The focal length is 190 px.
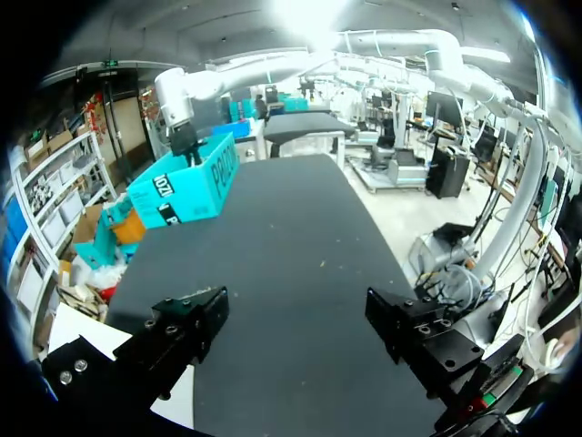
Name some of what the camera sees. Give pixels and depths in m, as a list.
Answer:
- teal shoebox [186, 188]: 0.438 m

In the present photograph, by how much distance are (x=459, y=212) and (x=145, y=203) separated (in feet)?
8.163

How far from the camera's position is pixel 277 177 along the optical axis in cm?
67.8

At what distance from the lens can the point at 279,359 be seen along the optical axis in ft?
0.753

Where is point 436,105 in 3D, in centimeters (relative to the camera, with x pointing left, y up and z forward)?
(-158.0, 134.2, 142.7)

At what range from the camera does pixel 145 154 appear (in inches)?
101.85

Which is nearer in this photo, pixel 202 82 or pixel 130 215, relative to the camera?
pixel 202 82

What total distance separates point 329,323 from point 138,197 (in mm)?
589

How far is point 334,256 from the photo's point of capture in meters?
0.378

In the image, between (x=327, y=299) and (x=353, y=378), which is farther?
(x=327, y=299)

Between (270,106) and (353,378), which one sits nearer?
(353,378)

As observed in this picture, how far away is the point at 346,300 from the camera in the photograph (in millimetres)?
299

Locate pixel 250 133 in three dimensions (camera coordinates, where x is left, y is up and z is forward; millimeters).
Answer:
(385, 761, 1465)

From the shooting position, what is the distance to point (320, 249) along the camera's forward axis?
39.4 cm

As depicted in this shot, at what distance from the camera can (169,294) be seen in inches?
12.56

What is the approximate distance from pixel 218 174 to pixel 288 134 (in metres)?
0.951

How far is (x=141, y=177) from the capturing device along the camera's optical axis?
0.468 m

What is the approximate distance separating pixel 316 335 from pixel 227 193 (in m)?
0.511
